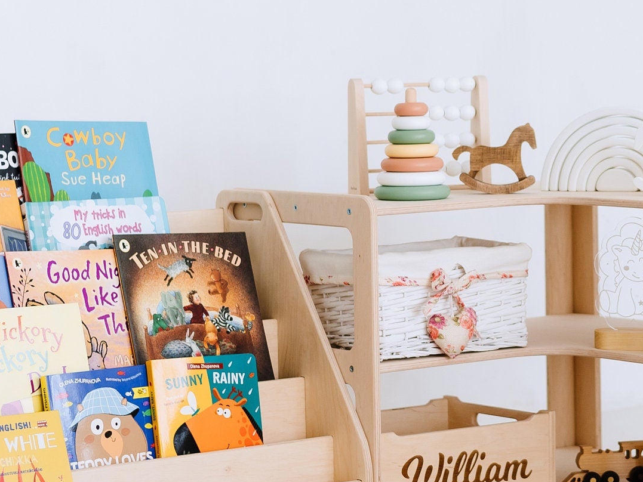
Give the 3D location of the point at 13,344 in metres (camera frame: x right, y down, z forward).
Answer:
(-0.57, 0.19, 3.29)

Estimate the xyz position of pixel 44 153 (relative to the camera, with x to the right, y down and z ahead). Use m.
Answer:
(-0.57, -0.18, 3.58)

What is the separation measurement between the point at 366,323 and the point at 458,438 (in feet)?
1.08

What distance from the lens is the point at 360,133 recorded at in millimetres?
3919

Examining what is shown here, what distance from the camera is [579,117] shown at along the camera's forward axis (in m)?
4.52

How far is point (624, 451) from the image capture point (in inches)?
151

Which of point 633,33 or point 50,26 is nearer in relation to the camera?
point 50,26

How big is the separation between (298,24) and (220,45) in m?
0.25

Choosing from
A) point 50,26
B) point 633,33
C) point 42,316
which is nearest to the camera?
point 42,316

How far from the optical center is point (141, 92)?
14.9ft

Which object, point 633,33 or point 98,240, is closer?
point 98,240

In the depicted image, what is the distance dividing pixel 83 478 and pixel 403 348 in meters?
0.74

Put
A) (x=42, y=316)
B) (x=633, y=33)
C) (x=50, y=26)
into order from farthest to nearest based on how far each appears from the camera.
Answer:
(x=633, y=33) → (x=50, y=26) → (x=42, y=316)

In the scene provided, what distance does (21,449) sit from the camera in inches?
126

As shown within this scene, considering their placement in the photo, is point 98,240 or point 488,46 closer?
point 98,240

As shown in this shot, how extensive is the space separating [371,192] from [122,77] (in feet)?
3.06

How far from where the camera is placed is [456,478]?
11.9ft

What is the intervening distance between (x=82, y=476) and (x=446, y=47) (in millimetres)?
2199

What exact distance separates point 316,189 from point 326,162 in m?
0.15

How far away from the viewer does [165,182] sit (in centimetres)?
456

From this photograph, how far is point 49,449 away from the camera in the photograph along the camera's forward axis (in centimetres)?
322

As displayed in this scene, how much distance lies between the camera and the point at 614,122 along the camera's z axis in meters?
3.76

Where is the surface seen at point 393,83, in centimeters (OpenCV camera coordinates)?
(17, -36, 391)
